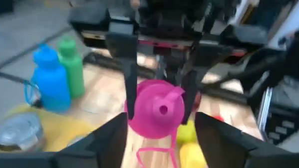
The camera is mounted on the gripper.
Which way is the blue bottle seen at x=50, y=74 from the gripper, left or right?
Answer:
Left
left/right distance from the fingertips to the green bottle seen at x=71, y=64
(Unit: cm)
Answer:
Left: 22.8 cm
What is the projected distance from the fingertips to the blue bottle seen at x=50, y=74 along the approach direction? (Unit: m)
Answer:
About 0.289 m
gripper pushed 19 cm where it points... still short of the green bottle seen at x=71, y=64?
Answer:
Yep
